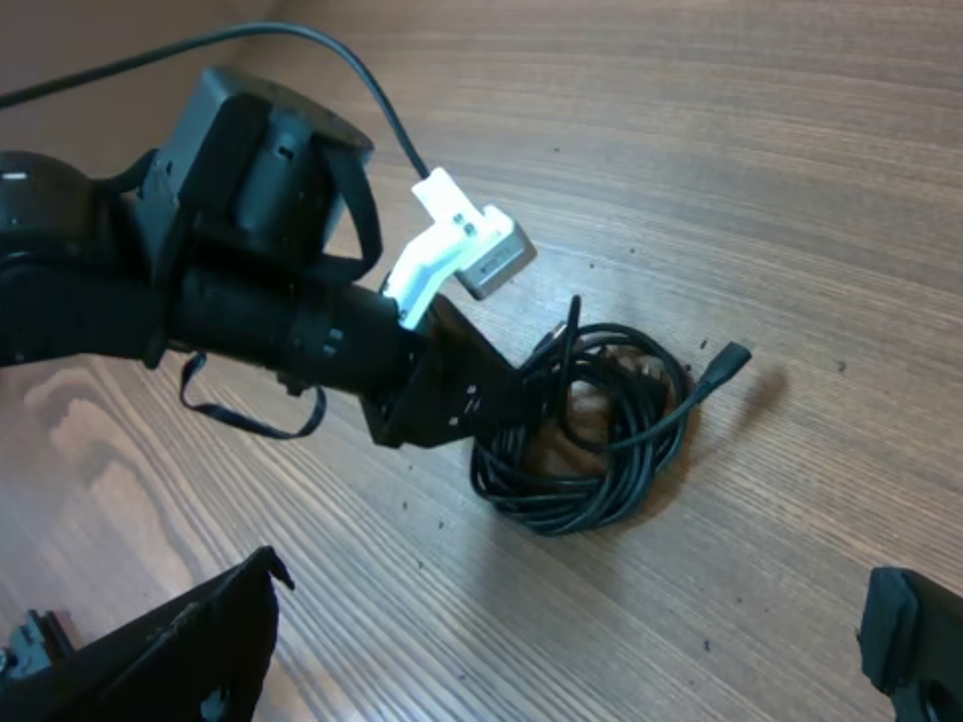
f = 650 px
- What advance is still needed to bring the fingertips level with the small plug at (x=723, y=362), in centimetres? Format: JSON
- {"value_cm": 24.7}
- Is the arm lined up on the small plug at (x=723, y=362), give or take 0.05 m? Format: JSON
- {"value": false}
